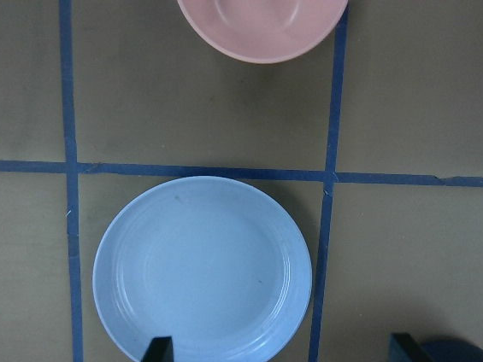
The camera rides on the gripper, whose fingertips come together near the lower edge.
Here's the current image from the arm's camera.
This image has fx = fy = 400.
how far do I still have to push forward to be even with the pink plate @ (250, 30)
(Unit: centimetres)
19.9 cm

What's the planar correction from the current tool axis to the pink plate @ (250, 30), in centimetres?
left 1.1 cm, up 18.5 cm

